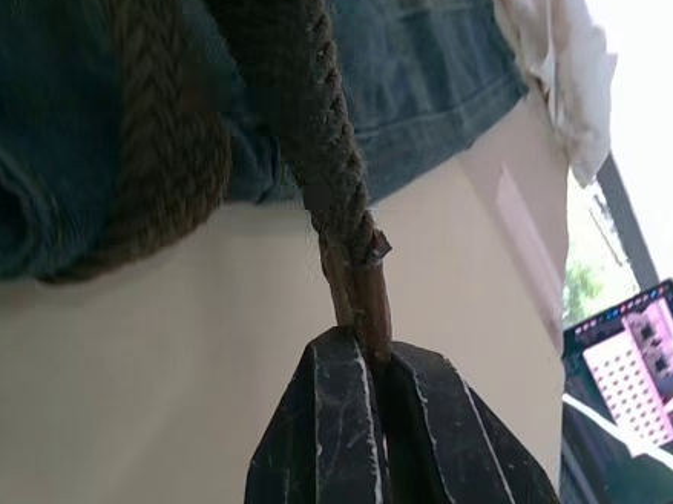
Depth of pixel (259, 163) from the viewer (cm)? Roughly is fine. Approximately 16 centimetres.
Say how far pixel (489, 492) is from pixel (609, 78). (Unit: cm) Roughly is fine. Approximately 64 centimetres.
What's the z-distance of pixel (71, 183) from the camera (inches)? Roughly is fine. Approximately 4 inches.
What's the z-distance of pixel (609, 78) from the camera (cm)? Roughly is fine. Approximately 62 centimetres.
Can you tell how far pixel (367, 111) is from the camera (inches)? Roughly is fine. Approximately 10 inches.
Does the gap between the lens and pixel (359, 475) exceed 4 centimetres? Yes.
